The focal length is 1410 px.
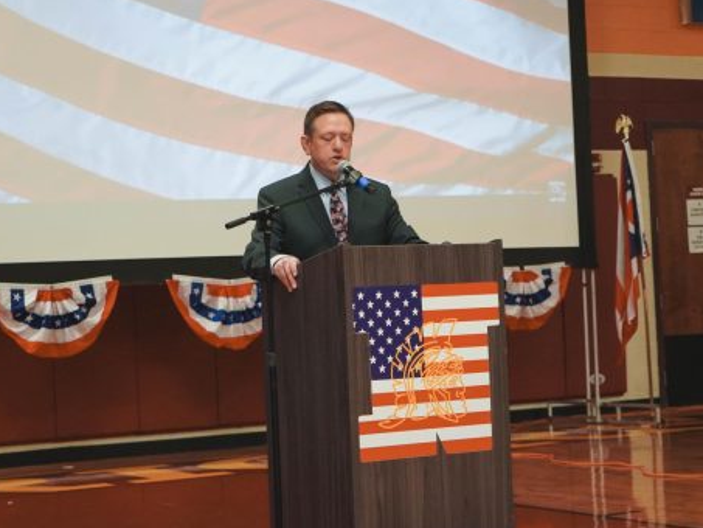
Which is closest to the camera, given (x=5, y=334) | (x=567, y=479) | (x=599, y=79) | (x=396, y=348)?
(x=396, y=348)

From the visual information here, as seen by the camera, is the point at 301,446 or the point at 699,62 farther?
the point at 699,62

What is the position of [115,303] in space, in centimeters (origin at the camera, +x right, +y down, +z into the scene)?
(-153, 26, 917)

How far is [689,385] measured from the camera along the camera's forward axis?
11.2 m

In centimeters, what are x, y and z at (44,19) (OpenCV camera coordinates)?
(-178, -141, 822)

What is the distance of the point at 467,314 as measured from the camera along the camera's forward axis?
11.3ft

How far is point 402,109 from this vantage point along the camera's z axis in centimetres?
921

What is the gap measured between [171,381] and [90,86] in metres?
2.08

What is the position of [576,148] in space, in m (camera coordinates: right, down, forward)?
(1.58, -0.81, 9.90)

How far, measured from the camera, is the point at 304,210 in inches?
156

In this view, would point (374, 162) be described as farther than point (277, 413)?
Yes

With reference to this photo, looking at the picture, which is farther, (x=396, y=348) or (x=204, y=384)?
(x=204, y=384)

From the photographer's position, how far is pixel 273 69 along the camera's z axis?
29.0 feet

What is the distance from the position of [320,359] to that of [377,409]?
218 mm

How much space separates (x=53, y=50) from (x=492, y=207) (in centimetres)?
310

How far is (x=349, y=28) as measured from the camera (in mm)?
9065

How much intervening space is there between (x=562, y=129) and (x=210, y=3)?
2.68 m

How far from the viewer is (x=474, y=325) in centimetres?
345

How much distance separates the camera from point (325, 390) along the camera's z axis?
135 inches

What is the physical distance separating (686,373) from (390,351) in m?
8.28

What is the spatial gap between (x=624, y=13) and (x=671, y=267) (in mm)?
2031

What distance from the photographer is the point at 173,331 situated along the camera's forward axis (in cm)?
933

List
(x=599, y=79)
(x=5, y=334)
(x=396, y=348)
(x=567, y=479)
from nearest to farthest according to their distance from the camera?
(x=396, y=348) → (x=567, y=479) → (x=5, y=334) → (x=599, y=79)
